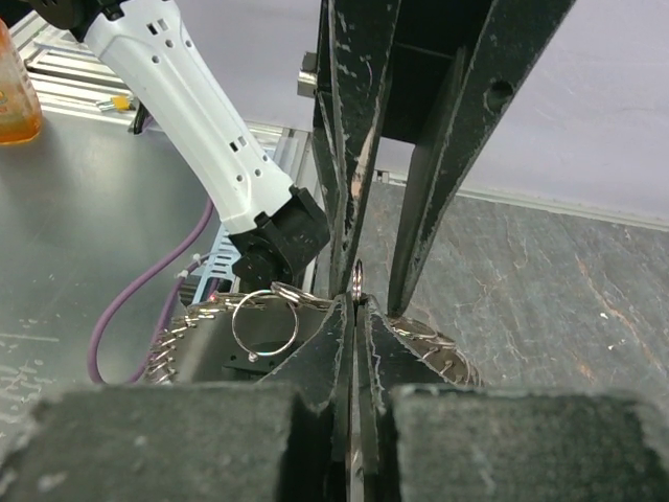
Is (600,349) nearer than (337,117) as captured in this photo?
No

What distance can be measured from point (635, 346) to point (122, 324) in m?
0.605

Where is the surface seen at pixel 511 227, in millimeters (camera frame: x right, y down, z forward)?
(261, -35, 650)

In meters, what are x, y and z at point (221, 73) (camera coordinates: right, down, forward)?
(-0.166, -0.260, 0.674)

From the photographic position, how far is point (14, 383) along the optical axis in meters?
0.440

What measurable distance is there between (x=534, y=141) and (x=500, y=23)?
636mm

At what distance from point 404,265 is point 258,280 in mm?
301

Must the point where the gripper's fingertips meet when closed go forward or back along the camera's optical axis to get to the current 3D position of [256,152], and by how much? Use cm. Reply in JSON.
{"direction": "forward", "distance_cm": 26.0}

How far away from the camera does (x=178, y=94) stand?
36.7 cm

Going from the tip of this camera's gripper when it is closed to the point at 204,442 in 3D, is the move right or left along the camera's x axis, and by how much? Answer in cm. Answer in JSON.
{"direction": "left", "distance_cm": 1.7}

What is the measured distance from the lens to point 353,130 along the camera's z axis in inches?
5.38

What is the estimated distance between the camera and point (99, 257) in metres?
0.538

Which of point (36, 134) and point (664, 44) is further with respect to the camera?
point (36, 134)

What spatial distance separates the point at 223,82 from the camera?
68.5 centimetres

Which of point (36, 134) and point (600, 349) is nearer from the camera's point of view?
point (600, 349)

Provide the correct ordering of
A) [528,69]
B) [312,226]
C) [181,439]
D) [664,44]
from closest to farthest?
[181,439] < [528,69] < [312,226] < [664,44]

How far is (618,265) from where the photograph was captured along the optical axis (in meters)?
0.628

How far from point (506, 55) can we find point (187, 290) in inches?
18.27

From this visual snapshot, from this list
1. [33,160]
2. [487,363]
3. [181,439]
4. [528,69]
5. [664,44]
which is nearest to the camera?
[181,439]

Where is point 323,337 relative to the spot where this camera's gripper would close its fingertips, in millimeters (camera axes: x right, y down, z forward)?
(-10, 3, -43)

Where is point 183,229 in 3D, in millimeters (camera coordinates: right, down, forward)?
(-188, -27, 578)

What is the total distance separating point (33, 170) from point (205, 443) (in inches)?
27.68

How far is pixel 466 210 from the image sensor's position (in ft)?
2.173

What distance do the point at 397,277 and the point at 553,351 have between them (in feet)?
1.502

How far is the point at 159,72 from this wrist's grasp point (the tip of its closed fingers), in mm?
296

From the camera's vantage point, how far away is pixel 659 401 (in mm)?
499

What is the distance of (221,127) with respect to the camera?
15.26 inches
